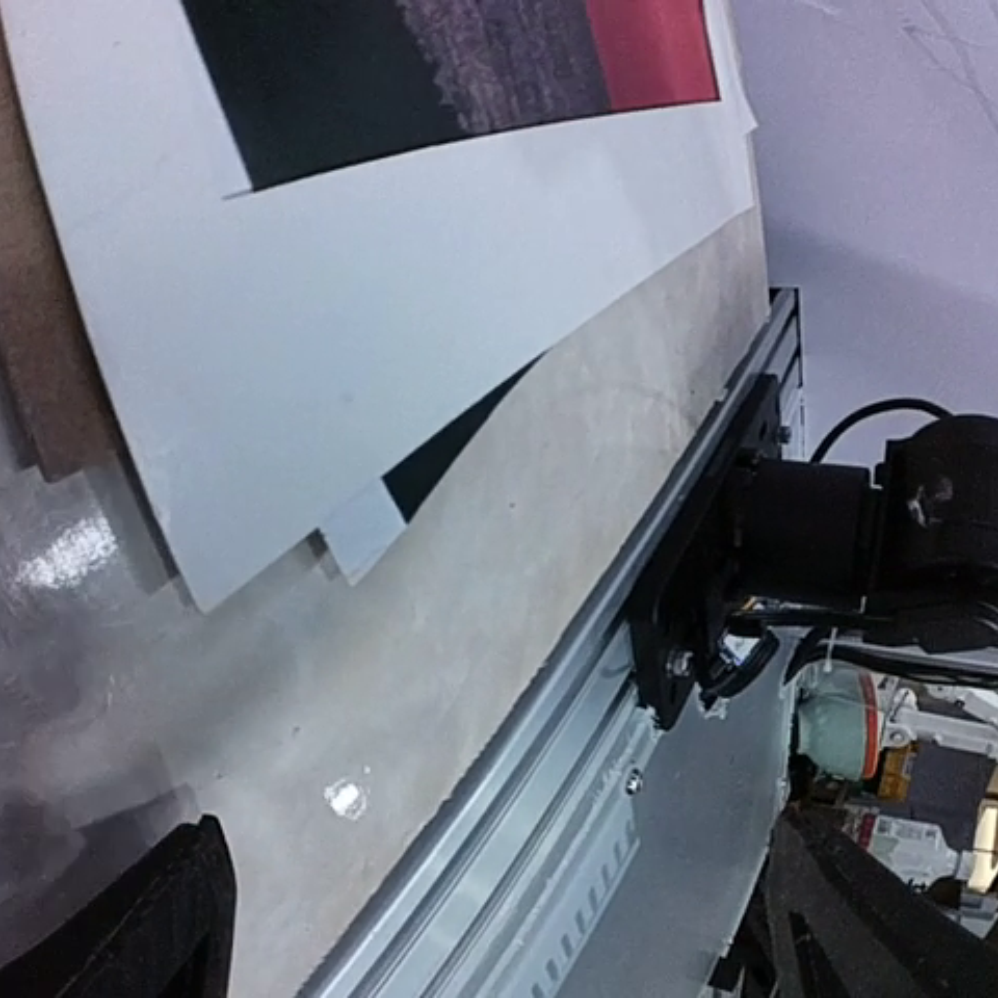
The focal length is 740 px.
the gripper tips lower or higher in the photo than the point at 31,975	higher
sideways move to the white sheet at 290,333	left 3 cm
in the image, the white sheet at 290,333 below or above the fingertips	above
